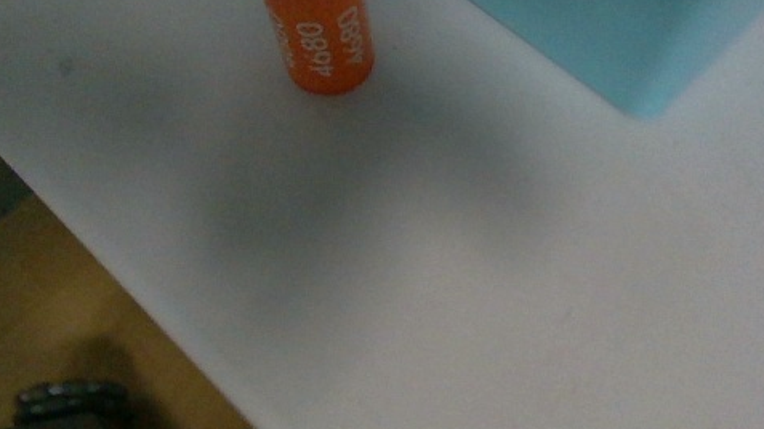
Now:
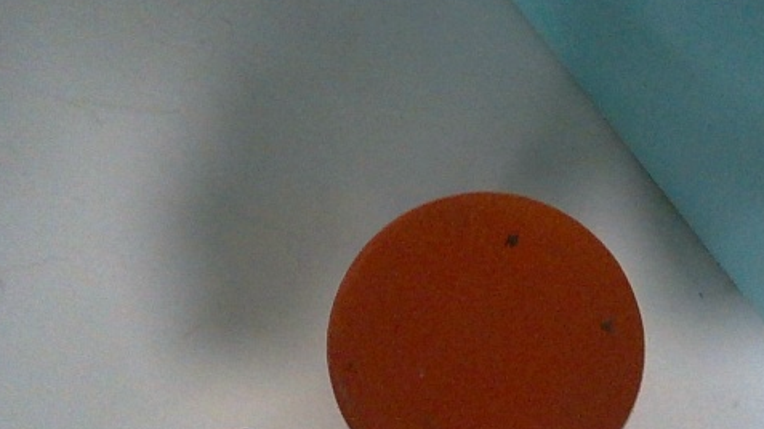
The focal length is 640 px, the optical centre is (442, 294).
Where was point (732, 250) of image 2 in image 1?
out of view
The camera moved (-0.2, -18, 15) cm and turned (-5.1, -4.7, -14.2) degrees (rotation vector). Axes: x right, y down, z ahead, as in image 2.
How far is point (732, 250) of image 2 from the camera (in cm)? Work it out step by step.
Match in image 1: out of view, so can't triangulate
Depth ≈ 16.6 cm
